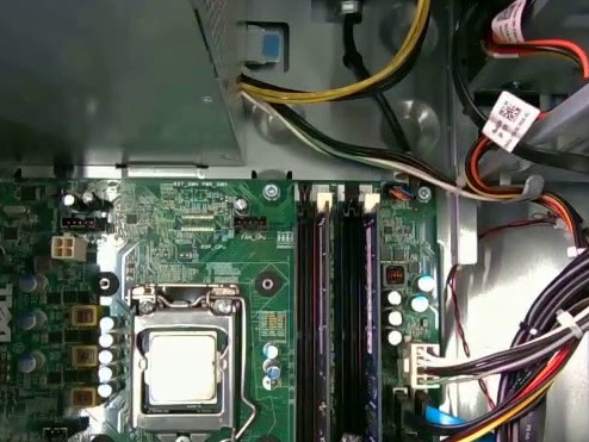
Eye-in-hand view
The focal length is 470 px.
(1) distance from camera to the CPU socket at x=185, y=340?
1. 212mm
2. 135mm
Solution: 1
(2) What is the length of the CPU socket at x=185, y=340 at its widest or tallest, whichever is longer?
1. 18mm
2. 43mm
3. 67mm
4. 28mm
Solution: 3
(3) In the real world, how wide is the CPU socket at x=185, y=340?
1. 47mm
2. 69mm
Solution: 1
